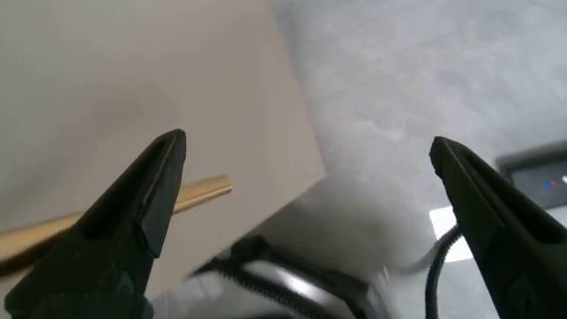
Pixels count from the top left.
What is the distance between the camera and the surface at (493, 92)?
a. 405 mm b. 593 mm c. 867 mm
Answer: b. 593 mm
Measure the surface at (470, 79) to the surface at (545, 94), straight line.
a. 71 mm b. 127 mm
Answer: b. 127 mm
Please report the distance between the lens and the surface at (470, 79).
a. 1807 mm b. 1045 mm c. 604 mm
Answer: c. 604 mm
For this image, determine the depth of the surface at (411, 112).
a. 306 mm b. 642 mm
Answer: b. 642 mm
Estimate the camera's range to the surface at (372, 55).
a. 657 mm b. 1250 mm
Answer: a. 657 mm
